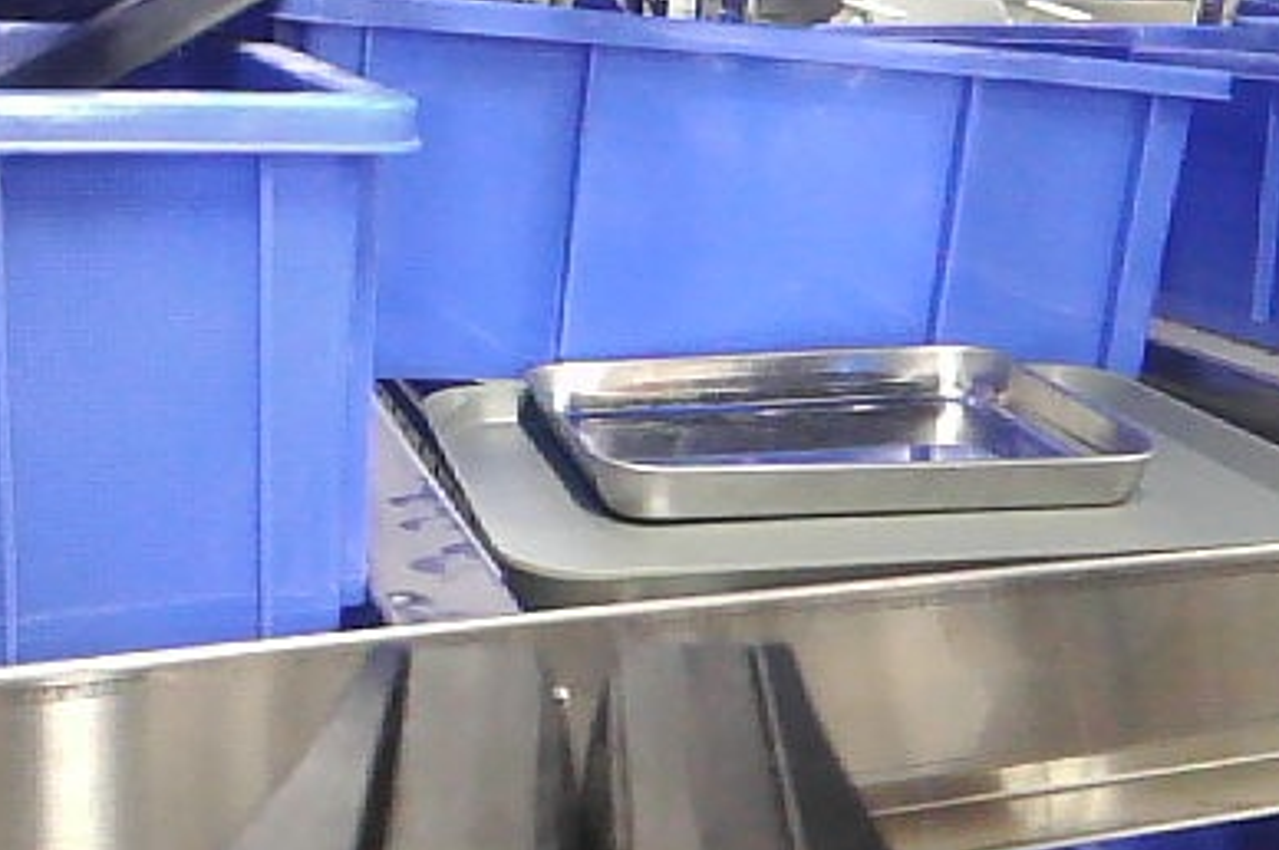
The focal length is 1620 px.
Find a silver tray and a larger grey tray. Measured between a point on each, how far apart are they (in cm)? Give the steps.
Silver tray: pixel (838, 426), depth ≈ 74.2 cm
Larger grey tray: pixel (1250, 489), depth ≈ 68.7 cm
Gap in the image plane ≈ 16.4 cm
Depth gap = 74.2 − 68.7 = 5.5 cm
Straight-line distance = √(gap in the image plane² + depth gap²) = √(16.4² + 5.5²) = 17.3 cm
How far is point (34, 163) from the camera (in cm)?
40.4
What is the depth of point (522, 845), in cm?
9.1
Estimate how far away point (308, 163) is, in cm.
43.5
